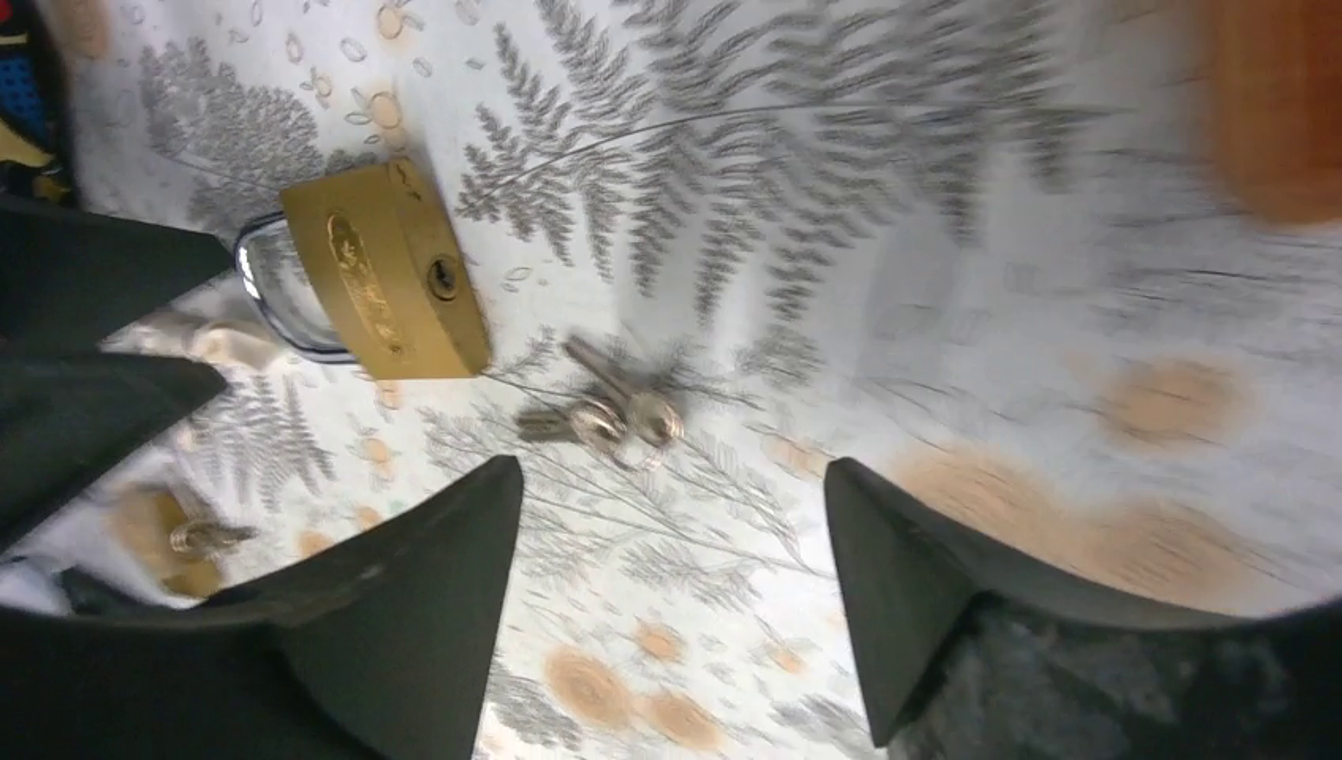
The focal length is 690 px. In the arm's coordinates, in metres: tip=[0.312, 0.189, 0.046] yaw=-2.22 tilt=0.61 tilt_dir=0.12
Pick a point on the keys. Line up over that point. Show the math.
Keys: pixel (611, 417)
Going straight down, the gripper lands at: (743, 393)
Gap right in the image ≈ -0.041 m
Gap up in the image ≈ -0.016 m
Image right, in the arm's axes = (cos(yaw), sin(yaw)) = (cos(-2.22), sin(-2.22)) = (-0.605, -0.797)
Image up, in the arm's axes = (-sin(yaw), cos(yaw)) = (0.797, -0.605)
Move = gap right × image right + gap up × image up = -0.041 × (-0.605, -0.797) + (-0.016) × (0.797, -0.605) = (0.012, 0.042) m
Goal = tip + move = (0.312, 0.189) + (0.012, 0.042) = (0.324, 0.231) m
Distance to move = √(0.012² + 0.042²) = 0.044 m
Lined up before moving (within 0.02 m)? 0.044 ≥ 0.02, so no
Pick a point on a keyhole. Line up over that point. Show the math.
Keyhole: pixel (445, 281)
Going straight down, the gripper lands at: (743, 393)
Gap right in the image ≈ -0.090 m
Gap up in the image ≈ 0.023 m
Image right, in the arm's axes = (cos(yaw), sin(yaw)) = (cos(-2.22), sin(-2.22)) = (-0.605, -0.797)
Image up, in the arm's axes = (-sin(yaw), cos(yaw)) = (0.797, -0.605)
Move = gap right × image right + gap up × image up = -0.090 × (-0.605, -0.797) + 0.023 × (0.797, -0.605) = (0.073, 0.058) m
Goal = tip + move = (0.312, 0.189) + (0.073, 0.058) = (0.385, 0.247) m
Distance to move = √(0.073² + 0.058²) = 0.093 m
Lined up before moving (within 0.02 m)? 0.093 ≥ 0.02, so no
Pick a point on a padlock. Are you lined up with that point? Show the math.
Padlock: pixel (386, 288)
Going straight down, the gripper lands at: (743, 393)
Gap right in the image ≈ -0.106 m
Gap up in the image ≈ 0.020 m
Image right, in the arm's axes = (cos(yaw), sin(yaw)) = (cos(-2.22), sin(-2.22)) = (-0.605, -0.797)
Image up, in the arm's axes = (-sin(yaw), cos(yaw)) = (0.797, -0.605)
Move = gap right × image right + gap up × image up = -0.106 × (-0.605, -0.797) + 0.020 × (0.797, -0.605) = (0.080, 0.072) m
Goal = tip + move = (0.312, 0.189) + (0.080, 0.072) = (0.392, 0.261) m
Distance to move = √(0.080² + 0.072²) = 0.108 m
Lined up (within 0.02 m)? 0.108 ≥ 0.02, so no
